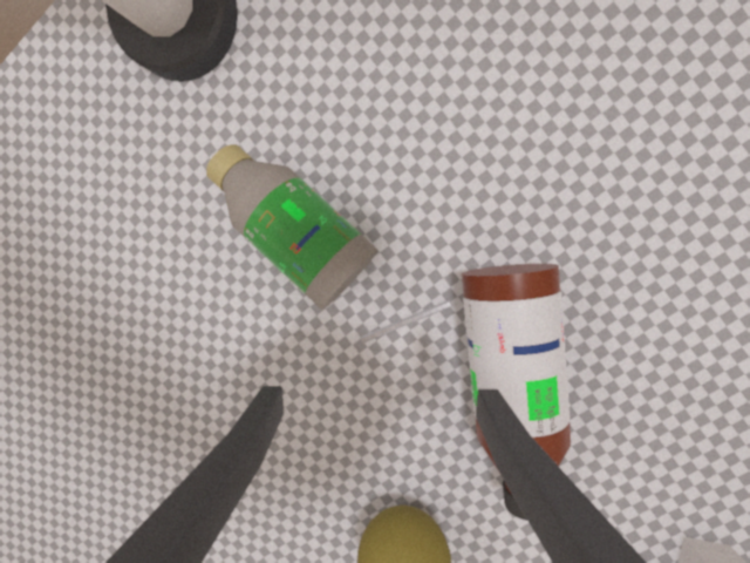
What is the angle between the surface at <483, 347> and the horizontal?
49 degrees

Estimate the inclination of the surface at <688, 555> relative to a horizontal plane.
90 degrees

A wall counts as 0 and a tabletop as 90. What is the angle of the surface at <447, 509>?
90 degrees

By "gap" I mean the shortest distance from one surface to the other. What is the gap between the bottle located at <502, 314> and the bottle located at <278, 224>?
6 cm

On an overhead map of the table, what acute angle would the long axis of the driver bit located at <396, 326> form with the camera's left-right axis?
25 degrees

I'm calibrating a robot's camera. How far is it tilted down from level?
79 degrees

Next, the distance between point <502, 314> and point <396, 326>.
8 cm

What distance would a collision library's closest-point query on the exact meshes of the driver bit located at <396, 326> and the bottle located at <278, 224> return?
3 cm

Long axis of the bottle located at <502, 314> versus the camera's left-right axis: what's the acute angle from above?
83 degrees

